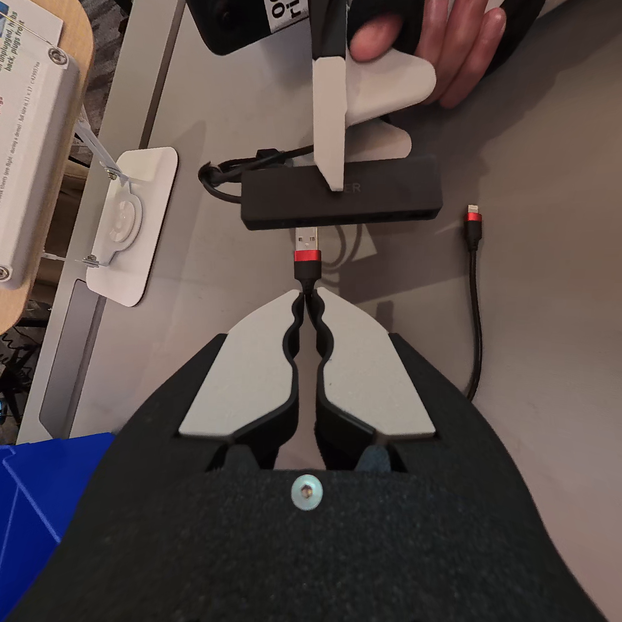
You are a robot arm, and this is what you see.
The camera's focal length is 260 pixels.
Estimate the distance between the camera and pixel (119,174). Use mm.
380 millimetres
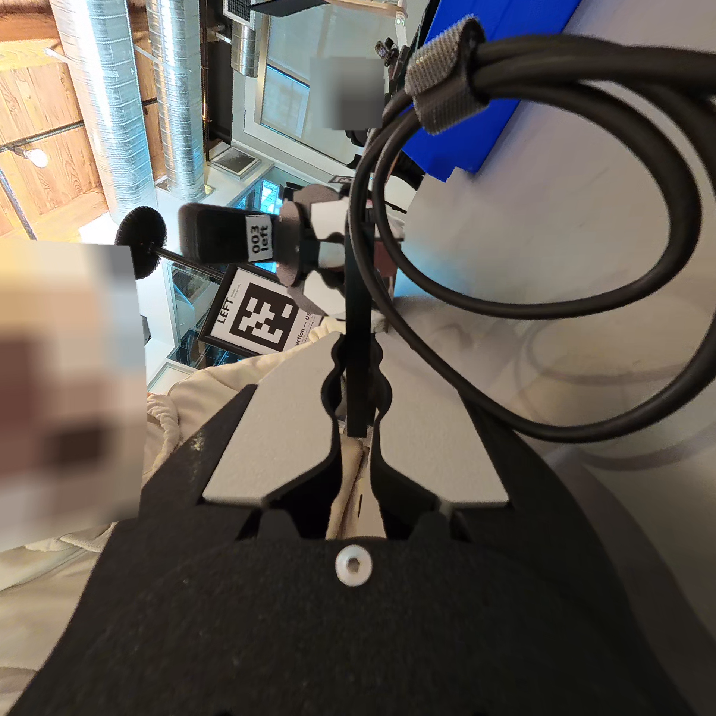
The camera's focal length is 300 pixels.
Estimate the distance between the camera and pixel (37,616). Use mm.
296 millimetres
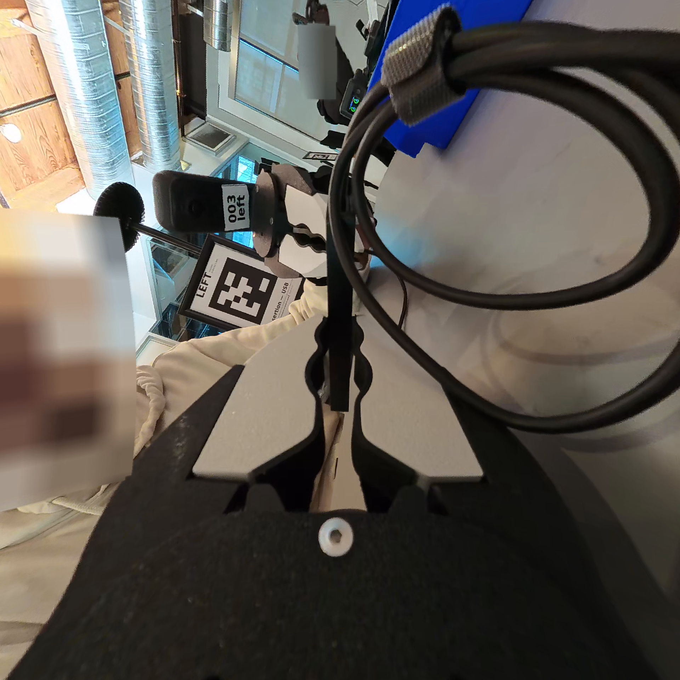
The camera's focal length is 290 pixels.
Estimate the distance between the camera and pixel (14,155). Use mm.
2403 millimetres
